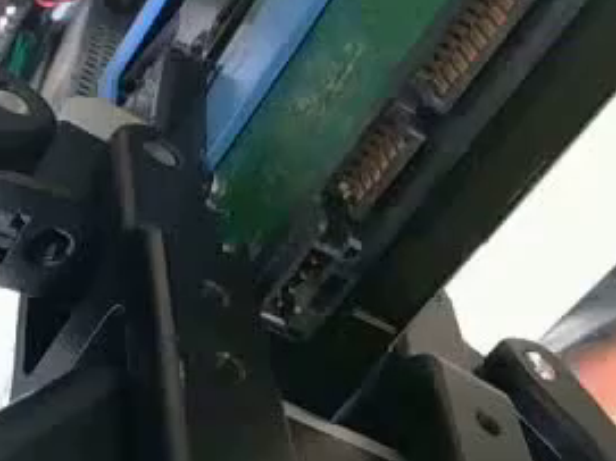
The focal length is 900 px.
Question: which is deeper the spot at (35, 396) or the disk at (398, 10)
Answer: disk at (398, 10)

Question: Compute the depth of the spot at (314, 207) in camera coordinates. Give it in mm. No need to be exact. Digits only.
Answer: 120

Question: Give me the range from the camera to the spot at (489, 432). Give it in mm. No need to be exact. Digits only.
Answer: 101

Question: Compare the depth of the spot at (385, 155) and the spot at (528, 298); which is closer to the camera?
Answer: spot at (385, 155)

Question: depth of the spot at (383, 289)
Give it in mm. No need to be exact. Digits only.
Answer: 121

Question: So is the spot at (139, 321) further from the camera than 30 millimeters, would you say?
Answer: yes

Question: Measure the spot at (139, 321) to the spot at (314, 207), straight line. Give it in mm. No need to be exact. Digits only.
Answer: 39

